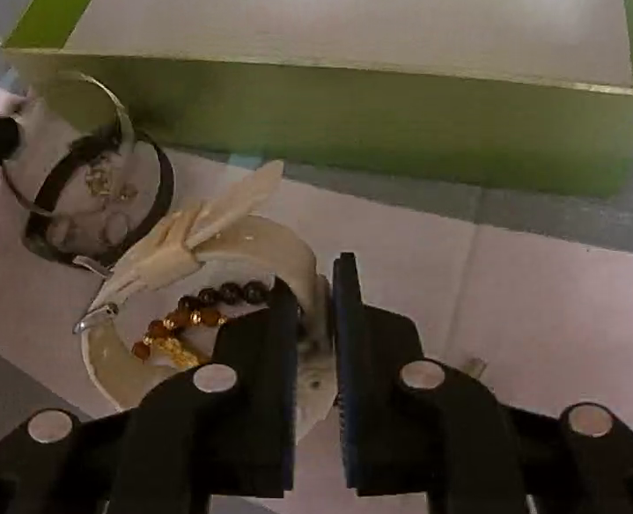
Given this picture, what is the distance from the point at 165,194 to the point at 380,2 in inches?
5.89

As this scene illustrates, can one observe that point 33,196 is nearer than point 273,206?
No

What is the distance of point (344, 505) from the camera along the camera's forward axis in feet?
0.618

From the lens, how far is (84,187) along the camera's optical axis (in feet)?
0.865

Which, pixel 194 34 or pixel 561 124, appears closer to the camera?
pixel 561 124

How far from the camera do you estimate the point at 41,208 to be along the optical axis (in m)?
0.263

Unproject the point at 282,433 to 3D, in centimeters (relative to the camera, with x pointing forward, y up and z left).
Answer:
(7.7, -2.6, 0.5)

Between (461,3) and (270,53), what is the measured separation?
104 millimetres

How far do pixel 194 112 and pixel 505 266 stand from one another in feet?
0.468

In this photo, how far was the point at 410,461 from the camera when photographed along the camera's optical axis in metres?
0.073

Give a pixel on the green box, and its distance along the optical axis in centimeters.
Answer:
(344, 126), 20.1 centimeters

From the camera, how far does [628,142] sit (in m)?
0.162

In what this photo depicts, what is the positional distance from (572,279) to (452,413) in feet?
0.482

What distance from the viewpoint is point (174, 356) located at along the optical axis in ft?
0.710

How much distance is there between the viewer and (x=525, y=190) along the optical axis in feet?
0.699

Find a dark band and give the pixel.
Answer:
(150, 192)

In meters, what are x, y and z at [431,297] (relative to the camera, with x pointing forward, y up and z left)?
(0.208, -0.016, -0.044)

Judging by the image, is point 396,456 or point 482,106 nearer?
point 396,456

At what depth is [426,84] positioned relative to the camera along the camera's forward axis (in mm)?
161

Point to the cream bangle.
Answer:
(239, 249)
